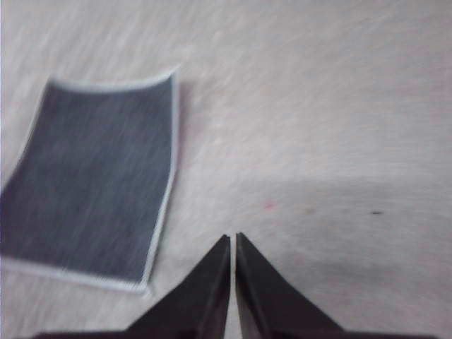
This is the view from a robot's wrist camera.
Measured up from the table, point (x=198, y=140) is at 0.000 metres.
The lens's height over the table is 0.272 metres.
